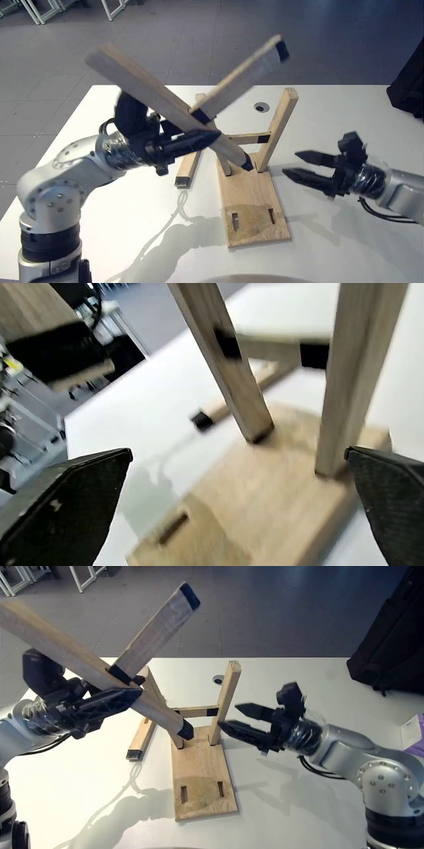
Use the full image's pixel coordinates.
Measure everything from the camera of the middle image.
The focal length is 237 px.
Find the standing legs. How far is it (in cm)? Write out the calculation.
Pixel: (219, 353)
Edge pixels: (195, 341), (231, 323)
Apparent size = sqrt((231 - 195)^2 + (341 - 323)^2) = 40 px
Physical size ≈ 3.1 cm
Distance from the camera = focal length * physical size / apparent size = 237 * 3.1 / 40 = 18.4 cm
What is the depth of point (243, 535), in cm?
19.4
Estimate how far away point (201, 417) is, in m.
0.346
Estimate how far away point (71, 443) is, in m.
0.530
